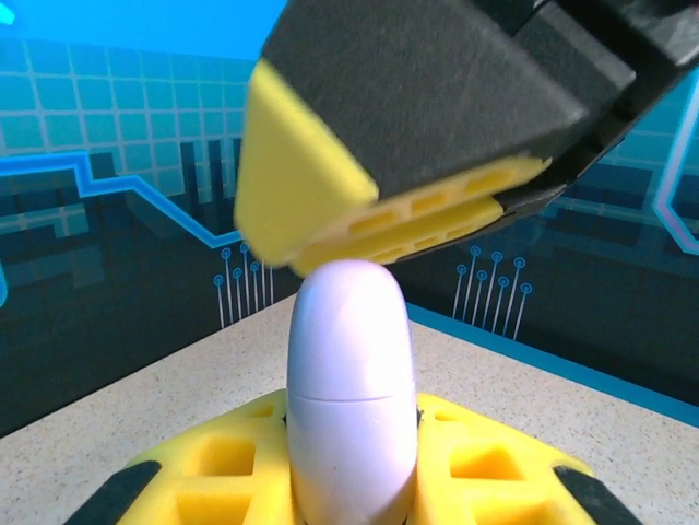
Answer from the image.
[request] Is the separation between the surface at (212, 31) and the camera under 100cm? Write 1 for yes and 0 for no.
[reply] 1
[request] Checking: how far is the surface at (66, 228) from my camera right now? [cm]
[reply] 46.8cm
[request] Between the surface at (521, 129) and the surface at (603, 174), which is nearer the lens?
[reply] The surface at (521, 129)
